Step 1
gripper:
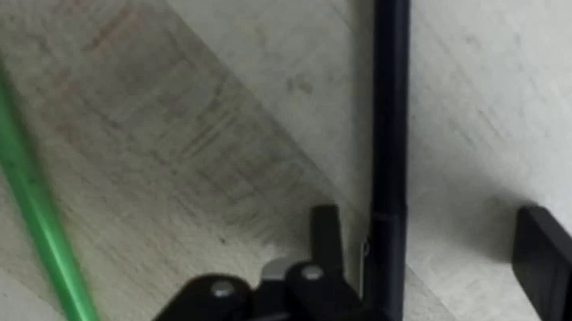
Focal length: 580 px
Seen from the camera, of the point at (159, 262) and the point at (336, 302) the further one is the point at (159, 262).
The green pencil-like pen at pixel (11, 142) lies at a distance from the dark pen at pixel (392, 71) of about 9.9 cm.
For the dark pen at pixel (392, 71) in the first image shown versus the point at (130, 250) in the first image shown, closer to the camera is the dark pen at pixel (392, 71) in the first image shown.
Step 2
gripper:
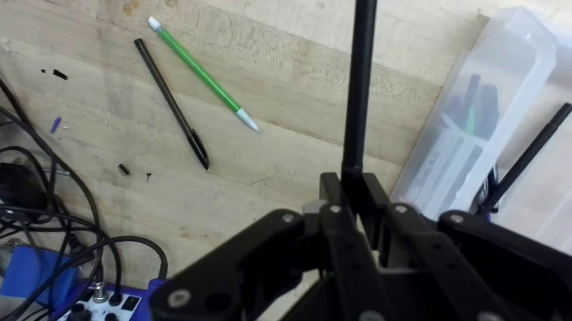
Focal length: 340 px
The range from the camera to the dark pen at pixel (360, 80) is 14.5 cm.
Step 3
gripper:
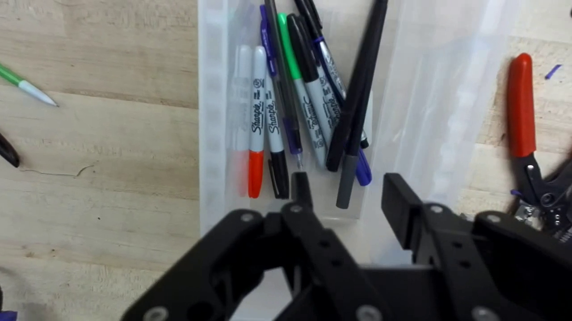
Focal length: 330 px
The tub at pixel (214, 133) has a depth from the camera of 17.2 cm.
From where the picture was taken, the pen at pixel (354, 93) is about 26.1 cm away.
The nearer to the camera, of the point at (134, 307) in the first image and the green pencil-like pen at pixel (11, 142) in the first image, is the green pencil-like pen at pixel (11, 142) in the first image.
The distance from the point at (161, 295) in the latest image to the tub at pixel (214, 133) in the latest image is 10.3 cm.
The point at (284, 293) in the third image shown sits 37.0 cm from the camera.
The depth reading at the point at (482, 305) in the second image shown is 7.3 cm.
